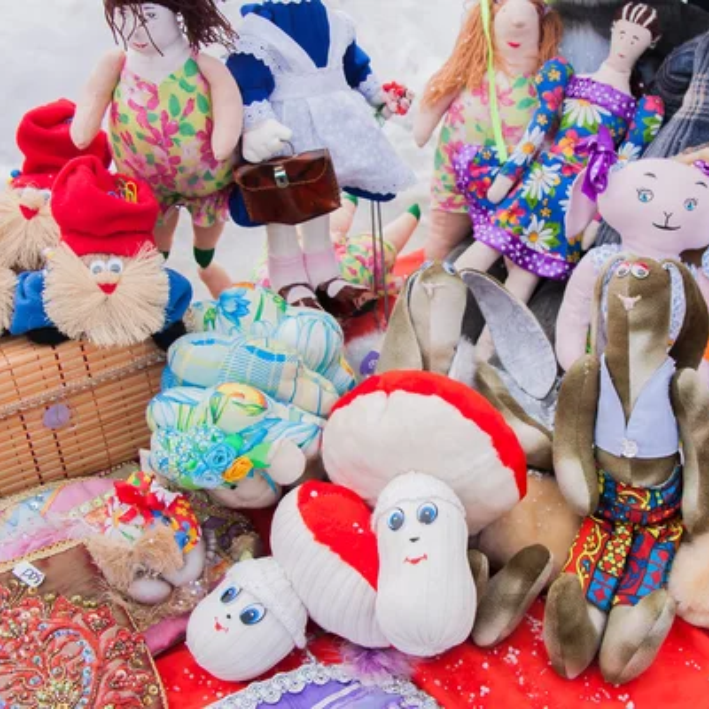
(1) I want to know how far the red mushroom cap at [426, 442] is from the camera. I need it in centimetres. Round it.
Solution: 104 centimetres
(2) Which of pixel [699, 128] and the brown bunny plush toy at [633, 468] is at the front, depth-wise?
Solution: The brown bunny plush toy at [633, 468]
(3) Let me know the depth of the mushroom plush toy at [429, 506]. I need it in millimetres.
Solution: 1024 millimetres
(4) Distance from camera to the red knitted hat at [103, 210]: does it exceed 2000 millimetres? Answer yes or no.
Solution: No
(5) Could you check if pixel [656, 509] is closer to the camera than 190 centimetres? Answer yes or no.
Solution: Yes
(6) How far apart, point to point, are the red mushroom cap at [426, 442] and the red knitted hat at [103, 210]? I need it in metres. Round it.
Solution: 0.35 metres
